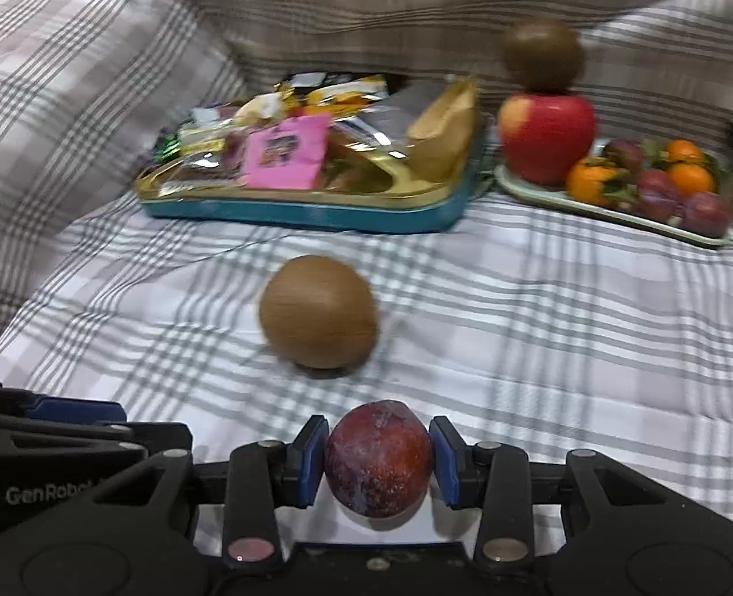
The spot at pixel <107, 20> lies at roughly 33.3 cm from the camera.
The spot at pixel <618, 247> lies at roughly 24.9 cm from the camera.
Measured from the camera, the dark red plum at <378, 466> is 11.1 cm away.
